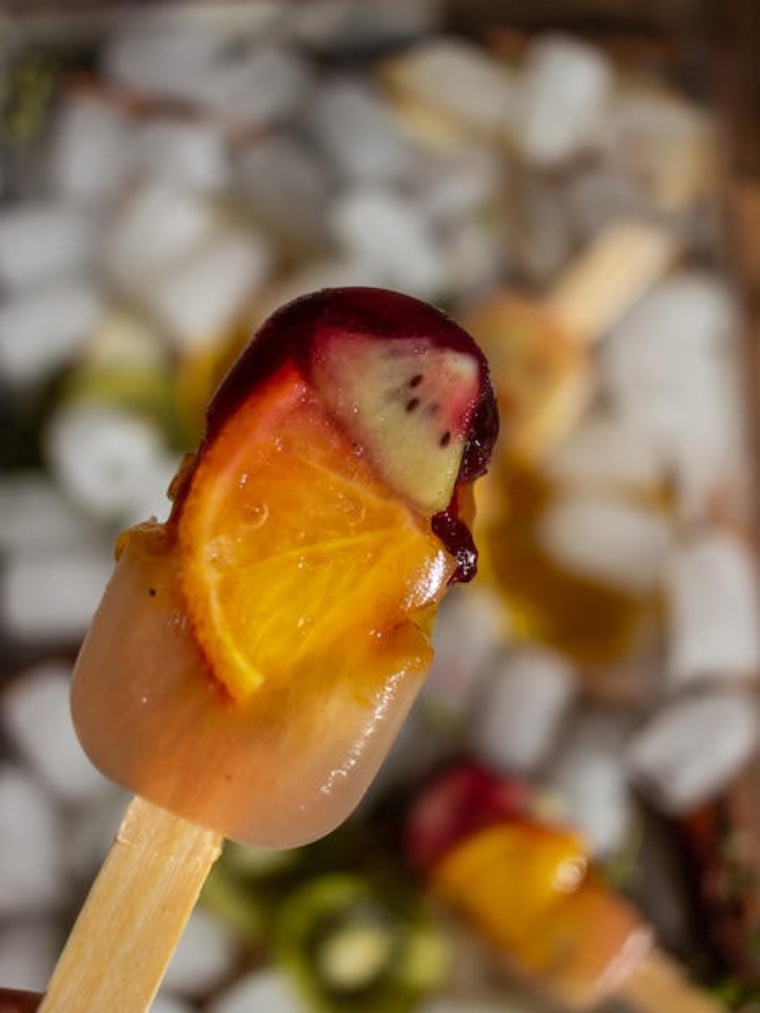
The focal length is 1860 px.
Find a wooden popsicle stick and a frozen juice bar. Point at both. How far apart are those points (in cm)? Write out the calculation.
Wooden popsicle stick: pixel (133, 915), depth ≈ 22.6 cm
Frozen juice bar: pixel (291, 572), depth ≈ 22.1 cm
Offset in the image plane ≈ 4.6 cm
Depth offset = 22.6 - 22.1 = 0.5 cm
Total distance = √(offset in the image plane² + depth offset²) = √(4.6² + 0.5²) = 4.6 cm
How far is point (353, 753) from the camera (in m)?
0.23
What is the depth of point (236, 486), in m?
0.22
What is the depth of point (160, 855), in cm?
22.7
